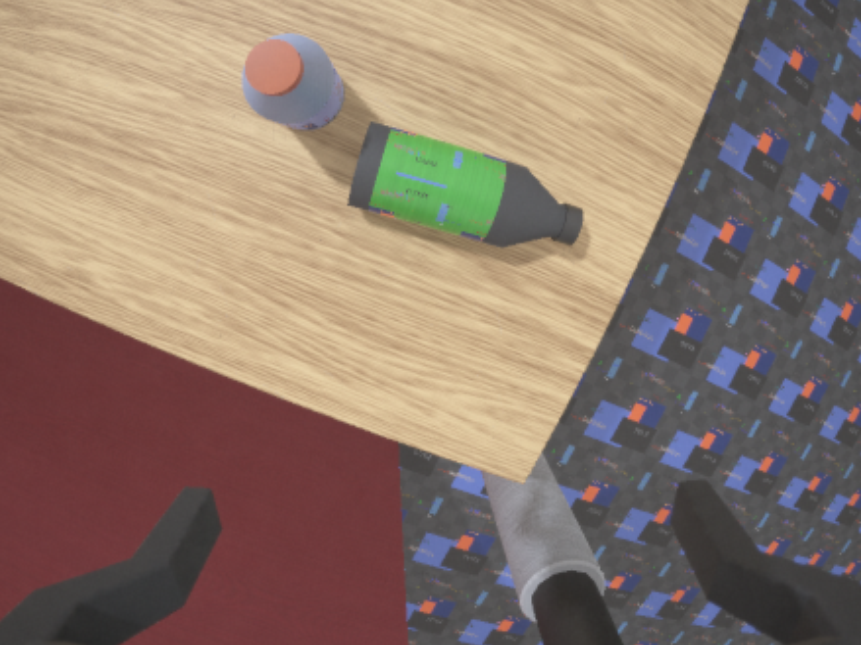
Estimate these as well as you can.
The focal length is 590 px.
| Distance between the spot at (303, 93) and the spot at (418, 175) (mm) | 100 |
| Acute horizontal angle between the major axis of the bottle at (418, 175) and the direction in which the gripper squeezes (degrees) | 18 |
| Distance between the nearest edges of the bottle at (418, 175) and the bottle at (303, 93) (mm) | 27 |
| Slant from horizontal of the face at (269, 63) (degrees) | 0 |
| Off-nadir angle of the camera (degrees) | 16 |
